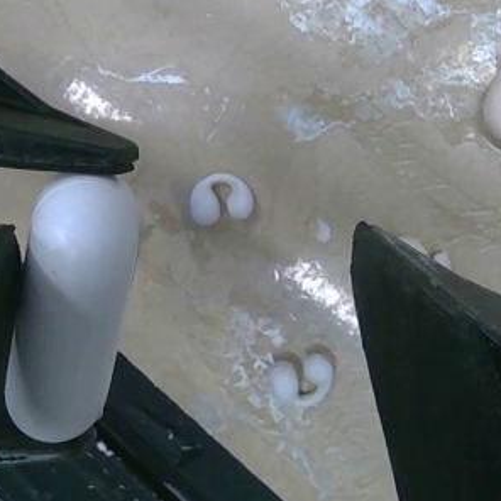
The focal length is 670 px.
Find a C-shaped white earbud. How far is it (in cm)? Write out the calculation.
Position in the image: (203, 198)
Edges: (190, 202), (252, 193)
Span in pixels = sqrt((252 - 190)^2 + (202 - 193)^2) = 63 px
Real span ≈ 2.7 cm
Depth = focal length * real span / span in pixels = 670 * 2.7 / 63 = 28.7 cm
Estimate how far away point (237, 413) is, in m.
0.302
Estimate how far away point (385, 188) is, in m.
0.280
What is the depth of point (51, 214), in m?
0.142
